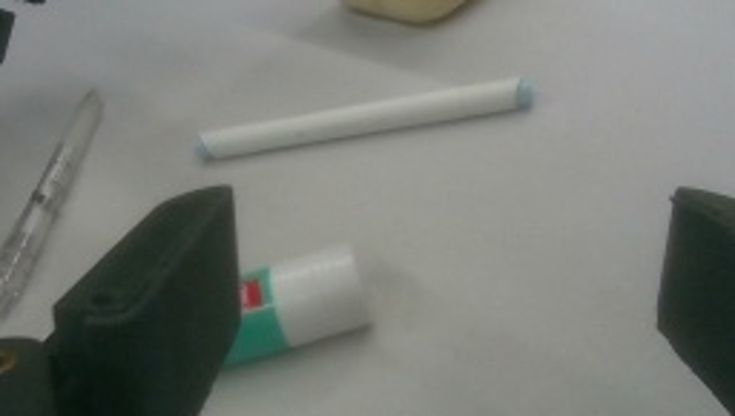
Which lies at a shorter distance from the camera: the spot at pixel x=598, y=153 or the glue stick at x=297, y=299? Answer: glue stick at x=297, y=299
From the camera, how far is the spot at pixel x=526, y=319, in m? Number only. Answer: 0.187
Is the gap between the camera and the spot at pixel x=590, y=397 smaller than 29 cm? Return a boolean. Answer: true
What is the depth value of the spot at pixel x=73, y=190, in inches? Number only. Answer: 11.2
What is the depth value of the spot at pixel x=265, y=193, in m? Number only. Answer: 0.255
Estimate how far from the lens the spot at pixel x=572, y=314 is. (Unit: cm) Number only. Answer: 18.4
